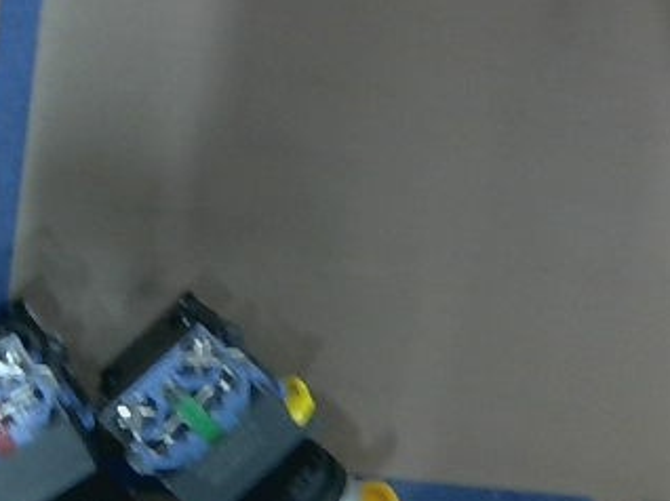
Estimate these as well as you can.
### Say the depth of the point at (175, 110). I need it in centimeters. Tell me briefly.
The distance from the camera to the point at (175, 110) is 24.1 centimetres.

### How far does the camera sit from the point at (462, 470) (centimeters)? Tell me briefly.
The distance from the camera to the point at (462, 470) is 28.7 centimetres.

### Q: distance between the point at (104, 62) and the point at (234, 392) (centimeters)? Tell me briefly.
The Euclidean distance from the point at (104, 62) to the point at (234, 392) measures 8.6 centimetres.

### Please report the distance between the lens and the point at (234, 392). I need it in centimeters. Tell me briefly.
The point at (234, 392) is at a depth of 23.4 centimetres.

